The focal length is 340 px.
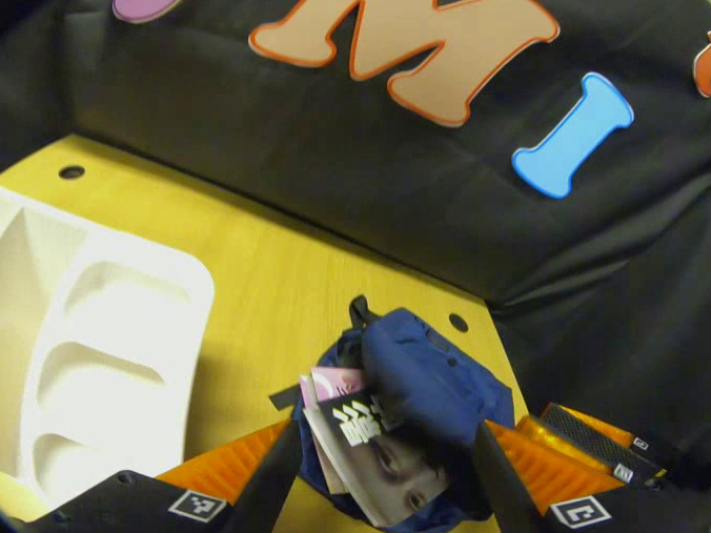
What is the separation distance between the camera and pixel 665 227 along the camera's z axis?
0.49 m

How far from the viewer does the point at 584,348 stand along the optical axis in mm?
657

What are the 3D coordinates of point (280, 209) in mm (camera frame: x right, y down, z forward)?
(-153, -130, 660)

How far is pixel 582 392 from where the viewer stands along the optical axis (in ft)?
2.06

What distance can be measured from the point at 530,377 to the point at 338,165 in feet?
2.60

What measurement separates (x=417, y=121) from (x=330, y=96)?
13.1cm

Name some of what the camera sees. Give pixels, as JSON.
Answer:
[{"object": "dark-covered book", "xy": [379, 458]}, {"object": "white bookshelf", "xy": [58, 343]}, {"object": "pink book", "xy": [331, 386]}, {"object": "blue schoolbag", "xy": [427, 380]}]

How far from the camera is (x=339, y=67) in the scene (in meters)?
0.38

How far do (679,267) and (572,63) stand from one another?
18.43 inches

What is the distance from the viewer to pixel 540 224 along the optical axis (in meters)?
0.59

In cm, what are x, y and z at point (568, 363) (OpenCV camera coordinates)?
(53.4, 27.5, 69.6)

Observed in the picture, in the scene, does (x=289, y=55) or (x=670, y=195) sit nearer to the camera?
(x=289, y=55)

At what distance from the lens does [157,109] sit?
0.43 metres

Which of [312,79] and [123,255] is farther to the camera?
[312,79]

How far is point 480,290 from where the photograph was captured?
755mm

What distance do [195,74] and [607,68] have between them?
24.25 inches

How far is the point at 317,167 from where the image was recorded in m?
0.53

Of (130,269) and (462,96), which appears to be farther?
(462,96)
